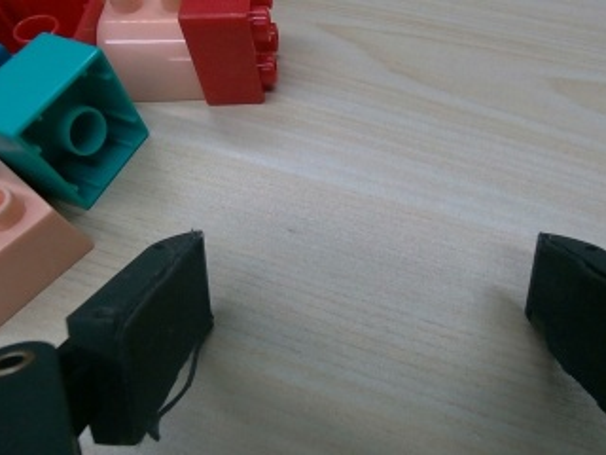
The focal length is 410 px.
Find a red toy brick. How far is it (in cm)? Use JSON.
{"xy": [228, 27], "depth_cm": 11.3}
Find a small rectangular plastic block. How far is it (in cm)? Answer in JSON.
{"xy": [50, 112], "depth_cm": 10.1}
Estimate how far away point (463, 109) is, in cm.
13.7
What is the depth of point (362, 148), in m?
0.129
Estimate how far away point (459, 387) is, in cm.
9.5
